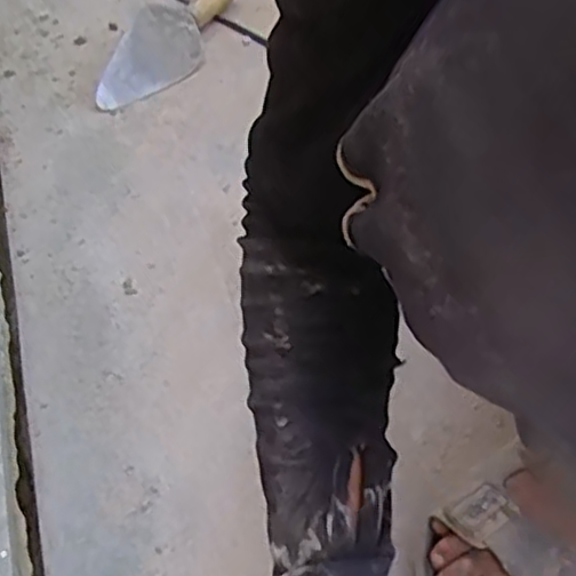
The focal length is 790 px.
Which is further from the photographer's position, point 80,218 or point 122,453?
point 80,218

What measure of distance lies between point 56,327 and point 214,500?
0.215m

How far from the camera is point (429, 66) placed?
17.1 cm

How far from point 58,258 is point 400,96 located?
588 millimetres

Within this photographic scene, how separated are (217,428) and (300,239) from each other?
0.261 metres

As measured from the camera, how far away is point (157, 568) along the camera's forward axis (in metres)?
0.506

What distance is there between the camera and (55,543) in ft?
1.698

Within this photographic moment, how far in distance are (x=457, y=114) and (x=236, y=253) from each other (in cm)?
56.8

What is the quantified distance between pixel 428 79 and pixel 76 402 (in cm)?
49.1

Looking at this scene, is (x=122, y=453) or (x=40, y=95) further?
(x=40, y=95)

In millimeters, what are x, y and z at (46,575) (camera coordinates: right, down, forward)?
(-155, 185, 502)

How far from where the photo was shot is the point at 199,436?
57.9cm

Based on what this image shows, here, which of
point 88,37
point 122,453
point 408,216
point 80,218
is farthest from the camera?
point 88,37

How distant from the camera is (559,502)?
0.473m

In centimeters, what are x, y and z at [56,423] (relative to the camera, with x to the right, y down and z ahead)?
(-17.4, 10.2, 58.8)

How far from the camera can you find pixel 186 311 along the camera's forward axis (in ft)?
2.201

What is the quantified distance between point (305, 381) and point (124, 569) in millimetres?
242

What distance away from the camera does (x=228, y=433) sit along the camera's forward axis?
1.893 ft

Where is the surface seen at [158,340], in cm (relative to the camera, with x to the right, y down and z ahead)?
(-10.6, 4.3, 64.6)

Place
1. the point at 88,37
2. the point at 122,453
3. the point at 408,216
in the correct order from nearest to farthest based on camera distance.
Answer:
the point at 408,216 → the point at 122,453 → the point at 88,37

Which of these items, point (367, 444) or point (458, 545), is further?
point (458, 545)

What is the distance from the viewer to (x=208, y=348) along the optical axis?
2.101ft

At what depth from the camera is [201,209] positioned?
30.48 inches
